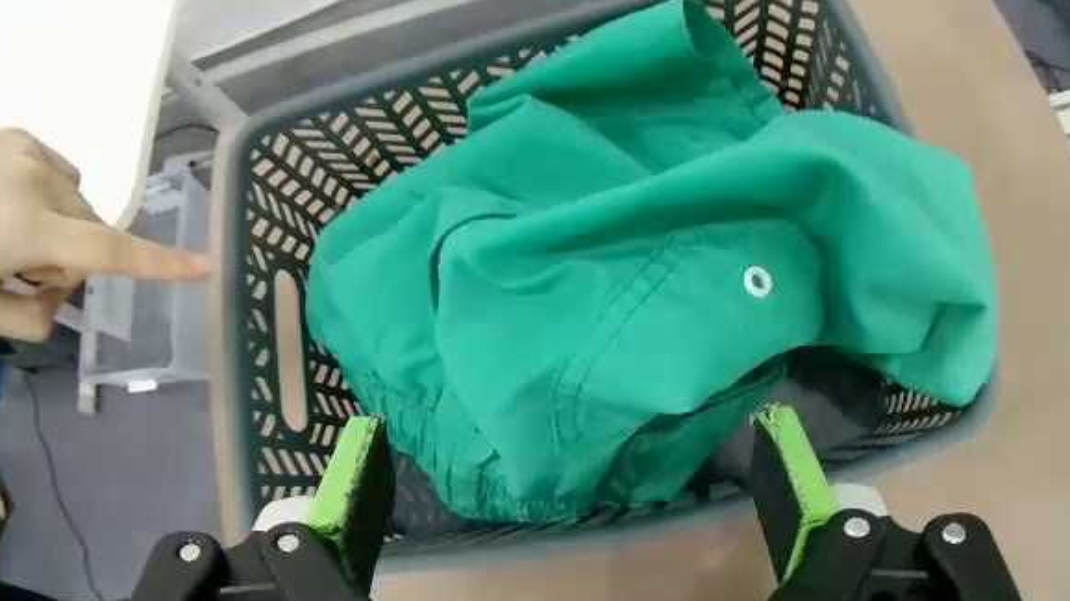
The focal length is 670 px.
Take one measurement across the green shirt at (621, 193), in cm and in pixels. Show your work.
Physical size ≈ 18.7 cm
Opposite edges: (573, 43), (706, 457)
Apparent size = √((706 - 573)² + (457 - 43)²) = 435 px
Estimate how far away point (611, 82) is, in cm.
29.2
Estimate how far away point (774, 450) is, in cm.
11.8
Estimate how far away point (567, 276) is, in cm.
21.3
